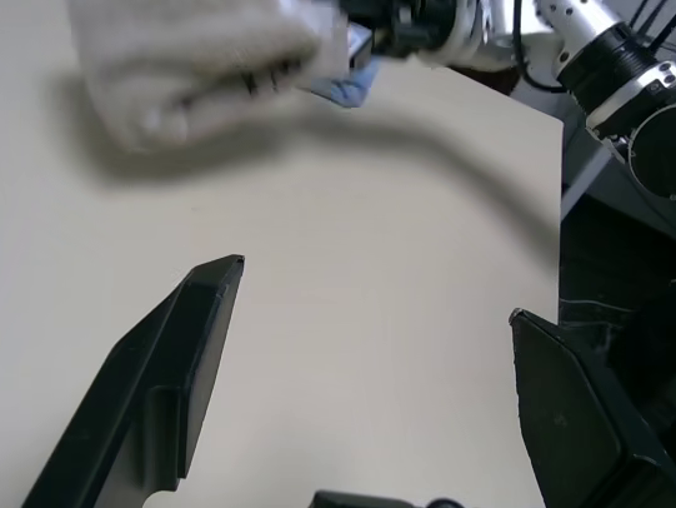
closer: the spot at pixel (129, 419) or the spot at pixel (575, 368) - the spot at pixel (129, 419)
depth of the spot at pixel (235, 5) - 29.8cm
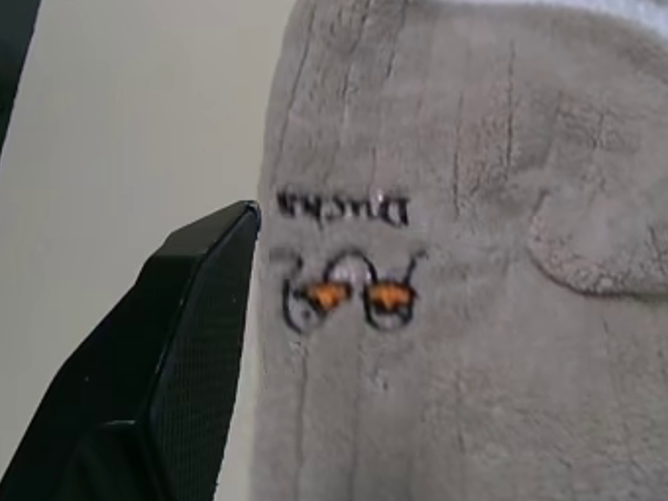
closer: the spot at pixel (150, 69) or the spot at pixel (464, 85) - the spot at pixel (464, 85)
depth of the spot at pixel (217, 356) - 10.4cm
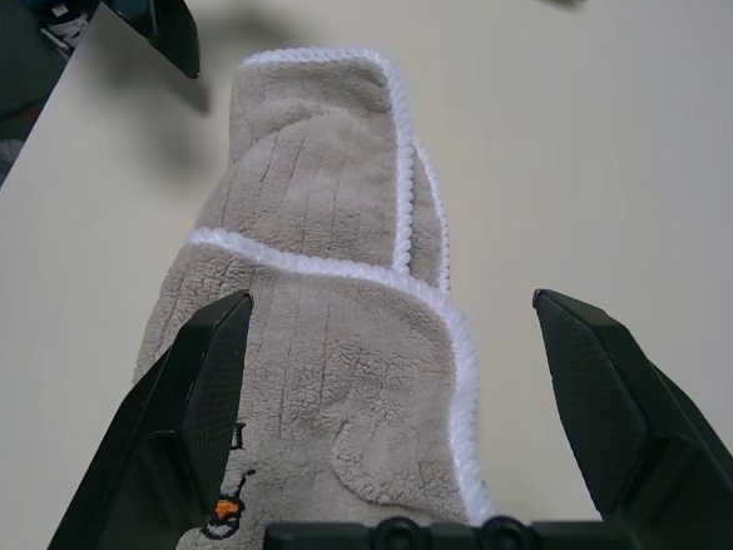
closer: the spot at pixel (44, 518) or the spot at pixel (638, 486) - the spot at pixel (638, 486)
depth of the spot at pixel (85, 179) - 26.2cm
